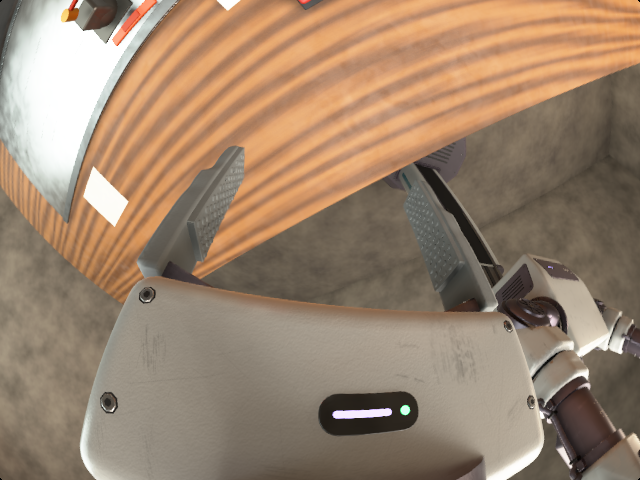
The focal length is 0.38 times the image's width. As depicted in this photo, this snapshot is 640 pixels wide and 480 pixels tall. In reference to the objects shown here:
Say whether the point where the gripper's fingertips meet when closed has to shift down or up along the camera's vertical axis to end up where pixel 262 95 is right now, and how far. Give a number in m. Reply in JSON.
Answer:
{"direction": "up", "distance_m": 0.225}

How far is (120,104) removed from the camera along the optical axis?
13.51 inches

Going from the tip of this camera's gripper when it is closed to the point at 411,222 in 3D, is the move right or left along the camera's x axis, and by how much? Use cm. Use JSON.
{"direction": "right", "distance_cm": 5.0}

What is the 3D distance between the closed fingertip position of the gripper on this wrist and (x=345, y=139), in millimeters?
338

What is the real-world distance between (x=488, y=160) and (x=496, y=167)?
0.338ft

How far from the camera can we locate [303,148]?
0.452 metres

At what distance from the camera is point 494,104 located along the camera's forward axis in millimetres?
351

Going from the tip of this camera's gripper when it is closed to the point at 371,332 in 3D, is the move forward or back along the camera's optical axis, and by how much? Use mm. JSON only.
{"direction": "back", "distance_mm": 94}

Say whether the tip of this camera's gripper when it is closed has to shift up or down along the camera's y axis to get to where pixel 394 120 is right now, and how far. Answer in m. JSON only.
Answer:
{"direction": "up", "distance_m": 0.190}

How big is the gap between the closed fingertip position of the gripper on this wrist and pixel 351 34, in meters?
0.347

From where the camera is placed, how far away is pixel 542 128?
103.1 centimetres

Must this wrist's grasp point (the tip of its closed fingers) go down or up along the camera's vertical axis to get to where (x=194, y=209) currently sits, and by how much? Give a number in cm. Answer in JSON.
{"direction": "down", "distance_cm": 2.7}

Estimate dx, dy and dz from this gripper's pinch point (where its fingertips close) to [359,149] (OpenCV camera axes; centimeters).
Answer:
(7.2, -14.2, 31.0)

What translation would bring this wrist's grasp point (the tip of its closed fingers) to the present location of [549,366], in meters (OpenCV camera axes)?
(0.266, 0.188, 0.021)

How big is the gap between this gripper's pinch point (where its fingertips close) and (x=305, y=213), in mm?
425

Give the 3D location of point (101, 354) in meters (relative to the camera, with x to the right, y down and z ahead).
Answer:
(-1.617, 0.847, 1.104)

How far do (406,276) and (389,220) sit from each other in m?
0.528

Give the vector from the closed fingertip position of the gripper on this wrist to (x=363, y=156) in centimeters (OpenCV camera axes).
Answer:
(8.2, -13.1, 32.0)

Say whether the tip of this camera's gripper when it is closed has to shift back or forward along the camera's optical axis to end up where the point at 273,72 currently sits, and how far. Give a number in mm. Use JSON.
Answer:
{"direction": "forward", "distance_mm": 205}

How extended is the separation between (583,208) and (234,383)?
7.744ft
